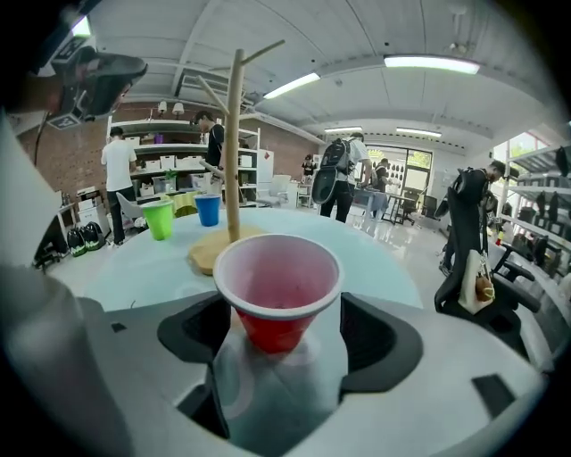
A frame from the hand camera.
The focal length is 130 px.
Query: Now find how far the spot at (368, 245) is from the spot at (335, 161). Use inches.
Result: 58.4in.
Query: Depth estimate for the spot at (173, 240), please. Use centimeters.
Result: 25.2cm.
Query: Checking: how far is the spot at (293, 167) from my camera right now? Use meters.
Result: 5.360m.
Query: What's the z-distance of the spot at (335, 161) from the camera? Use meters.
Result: 1.452m.
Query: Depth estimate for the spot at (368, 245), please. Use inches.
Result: 11.2in.
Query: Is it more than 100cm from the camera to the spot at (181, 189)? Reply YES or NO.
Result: YES.
